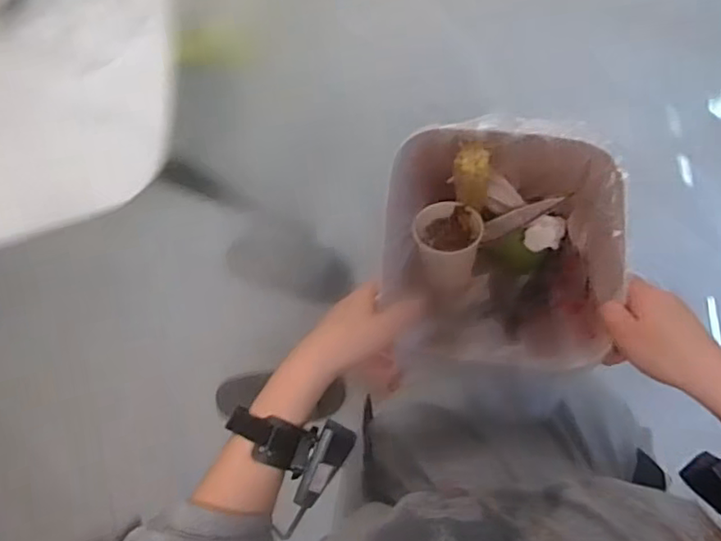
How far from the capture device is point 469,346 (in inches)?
21.07

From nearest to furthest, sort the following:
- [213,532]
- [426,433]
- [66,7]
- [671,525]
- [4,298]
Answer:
[671,525]
[213,532]
[426,433]
[66,7]
[4,298]

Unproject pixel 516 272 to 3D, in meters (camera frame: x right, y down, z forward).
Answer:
(0.182, 0.003, 0.709)

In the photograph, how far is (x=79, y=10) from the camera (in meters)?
0.662

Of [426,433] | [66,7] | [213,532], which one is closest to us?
[213,532]

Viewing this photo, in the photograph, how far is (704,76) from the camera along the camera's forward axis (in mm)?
1827

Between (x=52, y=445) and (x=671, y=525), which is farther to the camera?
(x=52, y=445)

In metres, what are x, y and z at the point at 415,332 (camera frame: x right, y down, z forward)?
(0.049, 0.057, 0.539)

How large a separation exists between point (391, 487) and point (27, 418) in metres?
1.349

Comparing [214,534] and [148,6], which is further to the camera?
[148,6]

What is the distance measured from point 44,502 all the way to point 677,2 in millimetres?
2300

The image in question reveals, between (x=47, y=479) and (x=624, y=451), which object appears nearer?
(x=624, y=451)

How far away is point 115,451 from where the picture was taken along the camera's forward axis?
1.527m

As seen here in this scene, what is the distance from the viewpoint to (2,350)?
146.5cm

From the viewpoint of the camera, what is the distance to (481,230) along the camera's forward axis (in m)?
0.644

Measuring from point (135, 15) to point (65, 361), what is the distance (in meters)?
1.138

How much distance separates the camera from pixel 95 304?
5.088 feet

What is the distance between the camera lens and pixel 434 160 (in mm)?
586

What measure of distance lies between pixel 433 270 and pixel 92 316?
1186mm

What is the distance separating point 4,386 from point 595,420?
4.803 feet

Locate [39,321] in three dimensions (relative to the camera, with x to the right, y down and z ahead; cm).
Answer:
(-82.5, 13.1, 149.9)

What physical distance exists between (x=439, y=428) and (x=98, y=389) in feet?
4.065

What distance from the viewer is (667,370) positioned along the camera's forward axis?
0.462 metres
